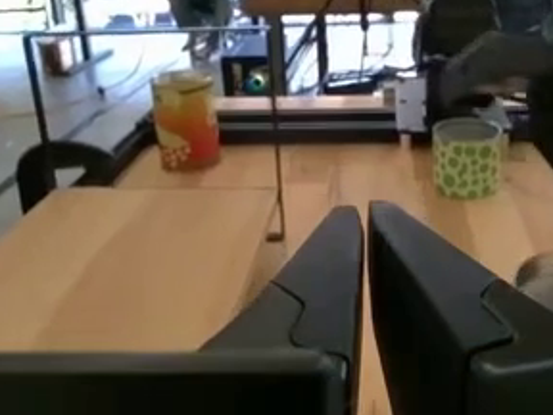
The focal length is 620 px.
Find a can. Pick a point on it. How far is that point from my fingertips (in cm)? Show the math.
Where the fingertips would meet: pixel (359, 230), depth ≈ 11.0 cm
Can: pixel (183, 87), depth ≈ 63.8 cm
Ahead = object depth − fingertip depth = 63.8 − 11.0 = 52.8 cm
Right of the fingertips ≈ -13.2 cm
Down from the fingertips ≈ -5.4 cm
Straight-line distance = √(ahead² + right² + down²) = √(52.8² + (-13.2)² + (-5.4)²) = 54.7 cm
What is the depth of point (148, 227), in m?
0.461
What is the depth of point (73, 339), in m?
0.342
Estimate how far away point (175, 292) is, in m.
0.383
